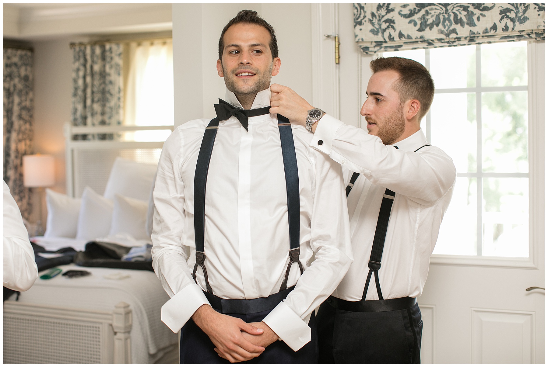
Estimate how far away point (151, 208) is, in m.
2.590
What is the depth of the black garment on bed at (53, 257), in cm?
290.4
